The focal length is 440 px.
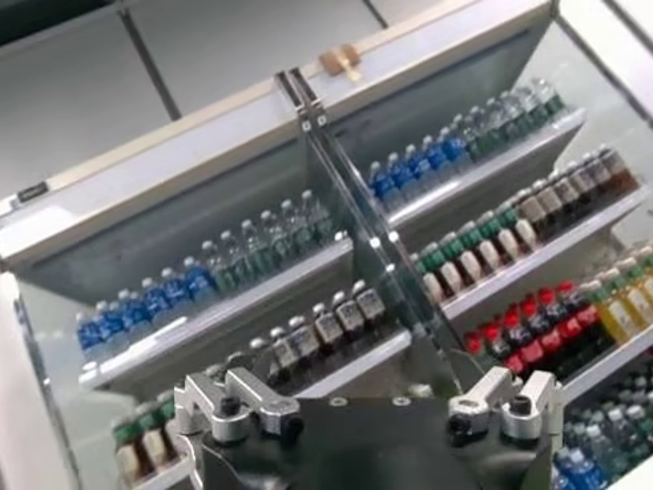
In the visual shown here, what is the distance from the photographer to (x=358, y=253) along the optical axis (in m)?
1.388

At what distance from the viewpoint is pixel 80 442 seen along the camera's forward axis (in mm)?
1123

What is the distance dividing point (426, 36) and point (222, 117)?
0.745m

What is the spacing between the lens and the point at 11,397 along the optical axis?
1.762 metres

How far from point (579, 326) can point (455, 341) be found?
0.425m

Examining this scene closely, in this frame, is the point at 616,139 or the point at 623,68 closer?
the point at 616,139

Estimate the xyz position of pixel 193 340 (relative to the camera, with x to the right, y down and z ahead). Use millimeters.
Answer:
(-438, 313, 1447)

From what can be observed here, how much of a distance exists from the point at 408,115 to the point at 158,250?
1.016 meters

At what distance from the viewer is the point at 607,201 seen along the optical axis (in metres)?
1.463

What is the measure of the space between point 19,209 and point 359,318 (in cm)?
104.3

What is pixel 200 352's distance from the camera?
5.028 ft

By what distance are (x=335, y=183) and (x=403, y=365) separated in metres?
0.670

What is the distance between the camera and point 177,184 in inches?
53.76

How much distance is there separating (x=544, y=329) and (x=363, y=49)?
3.494ft

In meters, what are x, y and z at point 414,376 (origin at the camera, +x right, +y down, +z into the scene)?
(0.292, 0.435, 1.439)

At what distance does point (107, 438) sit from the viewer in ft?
4.017

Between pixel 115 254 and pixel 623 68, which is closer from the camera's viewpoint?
pixel 115 254

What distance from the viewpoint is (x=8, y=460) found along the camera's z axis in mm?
1688

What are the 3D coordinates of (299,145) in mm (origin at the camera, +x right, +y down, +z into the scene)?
(-89, -335, 1487)

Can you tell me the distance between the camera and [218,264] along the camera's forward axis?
1.433m
